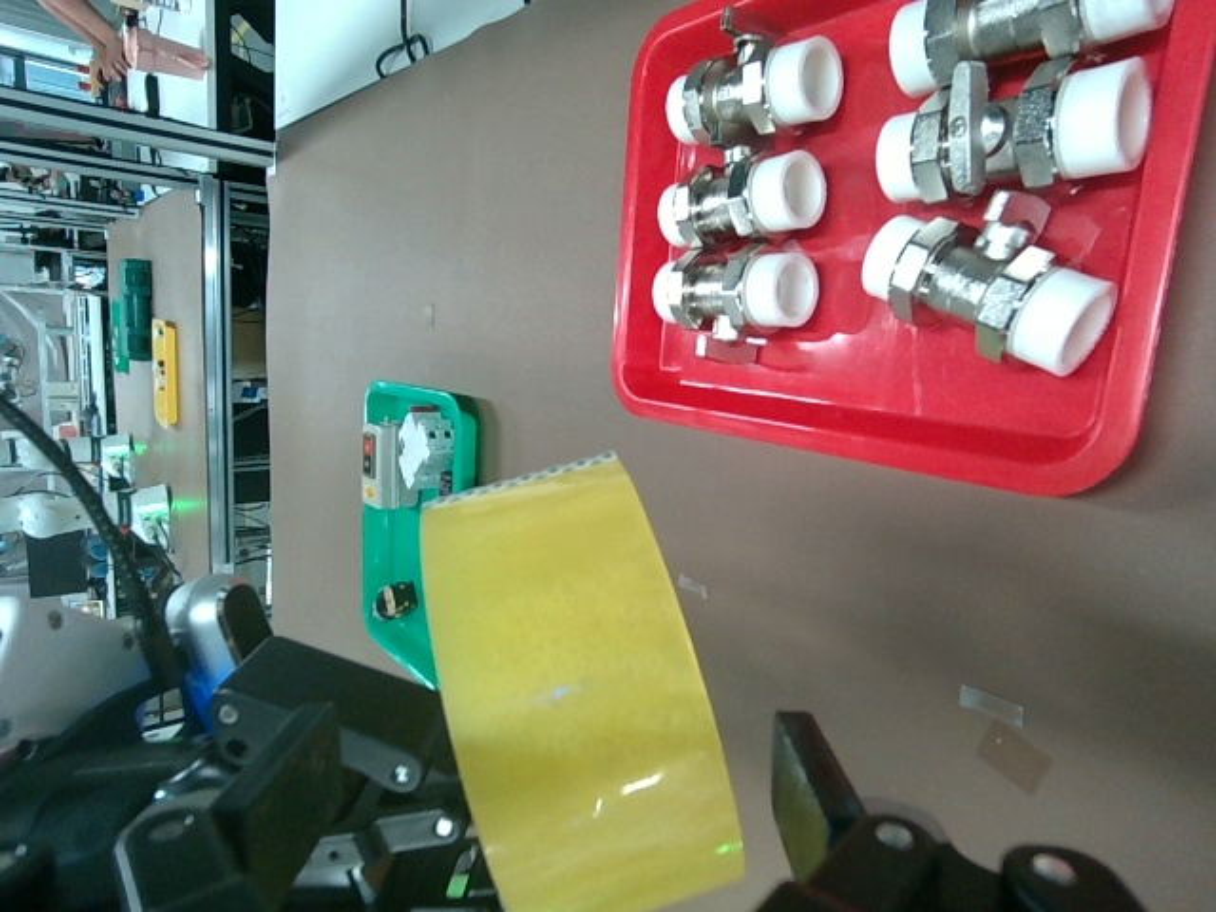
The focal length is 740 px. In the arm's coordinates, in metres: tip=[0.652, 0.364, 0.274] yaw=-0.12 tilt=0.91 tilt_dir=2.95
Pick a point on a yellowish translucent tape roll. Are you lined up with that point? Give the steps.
Yellowish translucent tape roll: pixel (576, 703)
Going straight down, the gripper lands at: (564, 726)
Gap right in the picture ≈ 0.006 m
Gap up in the picture ≈ 0.007 m
Picture right, in the arm's axes = (cos(yaw), sin(yaw)) = (cos(-0.12), sin(-0.12)) = (0.993, -0.120)
Picture up, in the arm's axes = (-sin(yaw), cos(yaw)) = (0.120, 0.993)
Move = gap right · picture right + gap up · picture up = 0.006 · (0.993, -0.120) + 0.007 · (0.120, 0.993) = (0.007, 0.006) m
Target = tip + move = (0.652, 0.364) + (0.007, 0.006) = (0.659, 0.370) m
Length of the move = √(0.007² + 0.006²) = 0.009 m
Lined up (within 0.02 m)? 0.009 < 0.02, so yes
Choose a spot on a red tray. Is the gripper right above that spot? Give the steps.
Red tray: pixel (855, 384)
Going straight down, the gripper lands at: (564, 726)
Gap right in the picture ≈ -0.105 m (measured in the arm's xy plane; from this camera angle, the point appears right of the landing spot)
Gap up in the picture ≈ 0.084 m
Picture right, in the arm's axes = (cos(yaw), sin(yaw)) = (cos(-0.12), sin(-0.12)) = (0.993, -0.120)
Picture up, in the arm's axes = (-sin(yaw), cos(yaw)) = (0.120, 0.993)
Move = gap right · picture right + gap up · picture up = -0.105 · (0.993, -0.120) + 0.084 · (0.120, 0.993) = (-0.094, 0.096) m
Target = tip + move = (0.652, 0.364) + (-0.094, 0.096) = (0.558, 0.460) m
Length of the move = √((-0.094)² + 0.096²) = 0.134 m
Lined up (within 0.02 m)? 0.134 ≥ 0.02, so no
